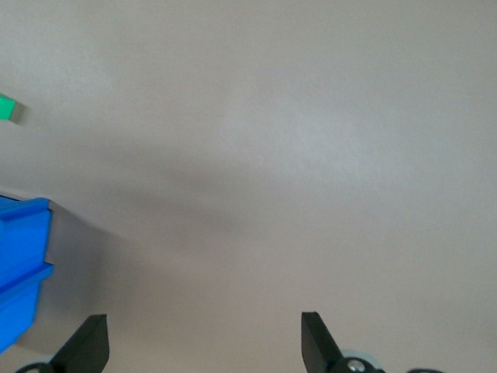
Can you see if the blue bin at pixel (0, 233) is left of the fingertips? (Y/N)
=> Y
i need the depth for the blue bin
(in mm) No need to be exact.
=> 426
